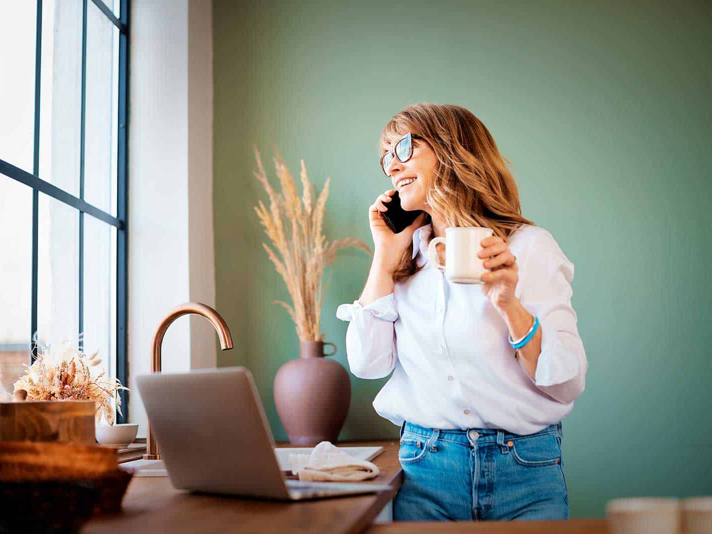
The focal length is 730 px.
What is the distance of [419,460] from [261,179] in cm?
170

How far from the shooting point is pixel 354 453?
6.97ft

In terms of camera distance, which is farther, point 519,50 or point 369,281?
point 519,50

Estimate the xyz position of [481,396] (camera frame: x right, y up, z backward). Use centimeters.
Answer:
(28, -29, -162)

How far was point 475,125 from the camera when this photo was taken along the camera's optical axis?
192 centimetres

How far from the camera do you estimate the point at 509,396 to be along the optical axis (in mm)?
1623

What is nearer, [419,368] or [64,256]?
[419,368]

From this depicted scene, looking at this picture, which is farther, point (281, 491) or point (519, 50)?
point (519, 50)

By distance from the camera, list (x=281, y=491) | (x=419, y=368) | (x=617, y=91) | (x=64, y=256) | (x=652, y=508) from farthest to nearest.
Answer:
(x=617, y=91)
(x=64, y=256)
(x=419, y=368)
(x=281, y=491)
(x=652, y=508)

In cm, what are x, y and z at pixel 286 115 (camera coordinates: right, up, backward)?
(-30, 67, -323)

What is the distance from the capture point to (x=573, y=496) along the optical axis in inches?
115

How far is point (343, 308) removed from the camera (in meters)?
2.03

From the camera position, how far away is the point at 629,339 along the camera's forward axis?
2957 millimetres

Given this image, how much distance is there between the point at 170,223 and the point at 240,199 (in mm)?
350

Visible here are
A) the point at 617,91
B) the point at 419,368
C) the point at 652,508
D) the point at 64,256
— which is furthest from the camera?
the point at 617,91

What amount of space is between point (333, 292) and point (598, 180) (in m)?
1.21

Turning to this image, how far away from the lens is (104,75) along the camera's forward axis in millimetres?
2925

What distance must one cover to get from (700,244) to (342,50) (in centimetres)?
172

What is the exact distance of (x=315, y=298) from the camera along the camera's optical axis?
295 cm

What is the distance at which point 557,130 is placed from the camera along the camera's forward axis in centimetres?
308

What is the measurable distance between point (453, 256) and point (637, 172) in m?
1.88

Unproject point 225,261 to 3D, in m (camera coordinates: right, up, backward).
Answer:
(-0.57, 0.02, -3.19)

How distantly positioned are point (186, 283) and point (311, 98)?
0.98 meters
